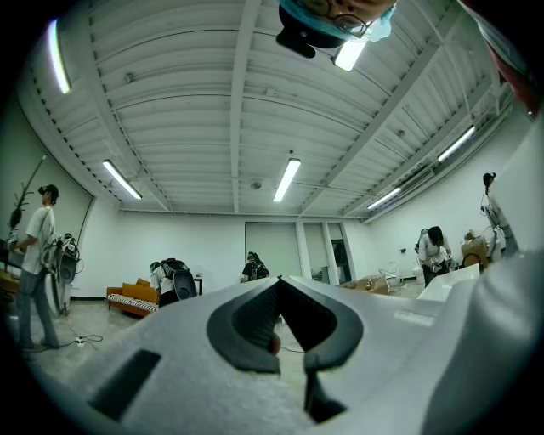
1. What distance separates point <239, 262> from the camera?
Around 3.30 m.
2. Which is the closer of the two, point <264, 111> or point <375, 262>?
Point <264, 111> is closer to the camera.
3. Give me the depth of point <289, 255>.
3.83 m from the camera.
4. Report the depth value at point <358, 135>.
Around 1.75 m.
5. Distance of point <314, 263> from the lens?
It's roughly 3.88 m from the lens.
6. I'd like the distance from the camera to point <161, 253>.
It's about 2.82 m away.
7. Measure the straight-line distance from point <264, 111> to point <375, 262>.
Around 5.93 m.
